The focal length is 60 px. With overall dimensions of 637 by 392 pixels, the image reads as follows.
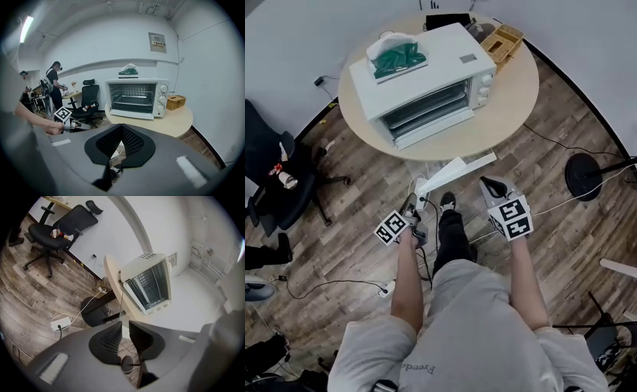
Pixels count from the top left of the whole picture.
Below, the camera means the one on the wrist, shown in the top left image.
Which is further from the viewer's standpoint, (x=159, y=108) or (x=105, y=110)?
(x=105, y=110)

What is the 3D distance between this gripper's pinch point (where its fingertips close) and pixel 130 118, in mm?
314

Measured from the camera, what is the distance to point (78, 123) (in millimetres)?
220

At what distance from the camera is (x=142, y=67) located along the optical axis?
4.243 ft

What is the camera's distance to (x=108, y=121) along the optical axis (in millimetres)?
1324

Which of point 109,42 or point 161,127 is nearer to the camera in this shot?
point 161,127

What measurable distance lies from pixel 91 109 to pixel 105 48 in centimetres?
141.8

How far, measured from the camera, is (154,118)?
37.0 centimetres

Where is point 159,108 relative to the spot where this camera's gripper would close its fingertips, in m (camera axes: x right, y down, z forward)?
(0.232, 0.021, 0.214)

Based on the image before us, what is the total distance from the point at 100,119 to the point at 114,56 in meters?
1.576

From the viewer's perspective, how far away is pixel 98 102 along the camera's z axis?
1.624 metres

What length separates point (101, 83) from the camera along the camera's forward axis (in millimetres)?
1453

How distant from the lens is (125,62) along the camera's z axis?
1.279 m

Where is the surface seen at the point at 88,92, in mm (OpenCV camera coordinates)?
(-917, -101, 1391)

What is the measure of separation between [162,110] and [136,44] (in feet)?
4.725

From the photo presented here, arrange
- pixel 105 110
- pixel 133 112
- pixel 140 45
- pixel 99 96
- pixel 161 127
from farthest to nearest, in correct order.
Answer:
pixel 99 96 > pixel 140 45 > pixel 105 110 > pixel 133 112 > pixel 161 127

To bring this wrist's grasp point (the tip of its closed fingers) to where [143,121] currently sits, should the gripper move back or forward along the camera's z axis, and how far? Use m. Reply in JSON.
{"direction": "forward", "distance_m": 0.253}

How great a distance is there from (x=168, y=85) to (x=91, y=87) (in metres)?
1.572

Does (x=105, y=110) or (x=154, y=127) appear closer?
(x=154, y=127)

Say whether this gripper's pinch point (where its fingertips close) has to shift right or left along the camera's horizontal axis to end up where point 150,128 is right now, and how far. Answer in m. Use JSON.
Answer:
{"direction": "right", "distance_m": 0.169}

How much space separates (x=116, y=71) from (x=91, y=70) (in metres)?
0.672

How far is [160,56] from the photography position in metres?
1.063

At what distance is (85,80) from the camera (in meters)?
1.404

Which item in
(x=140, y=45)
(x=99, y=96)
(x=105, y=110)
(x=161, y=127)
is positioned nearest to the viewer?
(x=161, y=127)

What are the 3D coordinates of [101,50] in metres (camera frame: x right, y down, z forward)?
(-0.500, -1.068, 1.103)

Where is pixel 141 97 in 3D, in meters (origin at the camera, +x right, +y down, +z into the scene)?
(0.185, 0.012, 0.564)

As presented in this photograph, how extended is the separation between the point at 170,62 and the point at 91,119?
2406 mm
